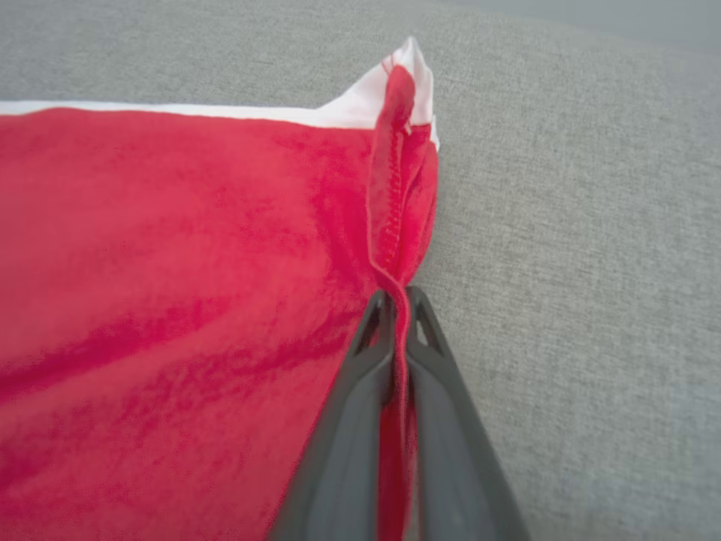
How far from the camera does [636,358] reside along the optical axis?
0.122m

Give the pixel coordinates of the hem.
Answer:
[395,188]

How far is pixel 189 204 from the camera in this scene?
0.464ft

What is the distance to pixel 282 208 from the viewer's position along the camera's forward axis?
13.9 cm

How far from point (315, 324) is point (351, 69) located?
0.138 m

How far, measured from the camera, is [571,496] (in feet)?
0.348

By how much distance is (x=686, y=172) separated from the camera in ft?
0.525

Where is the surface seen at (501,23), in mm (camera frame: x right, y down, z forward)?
(85, -149, 214)

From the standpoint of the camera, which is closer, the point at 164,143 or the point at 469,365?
the point at 469,365

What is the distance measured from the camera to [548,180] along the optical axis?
155 mm

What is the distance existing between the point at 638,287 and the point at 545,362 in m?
0.051

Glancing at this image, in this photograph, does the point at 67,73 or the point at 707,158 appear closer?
the point at 707,158

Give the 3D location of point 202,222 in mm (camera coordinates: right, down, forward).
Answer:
(-58, -17, 139)

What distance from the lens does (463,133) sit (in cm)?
16.7

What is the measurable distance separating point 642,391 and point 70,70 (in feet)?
0.945

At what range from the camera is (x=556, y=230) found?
0.144 metres

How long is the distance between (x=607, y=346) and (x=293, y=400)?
0.108 meters

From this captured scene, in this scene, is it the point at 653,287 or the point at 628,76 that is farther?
the point at 628,76
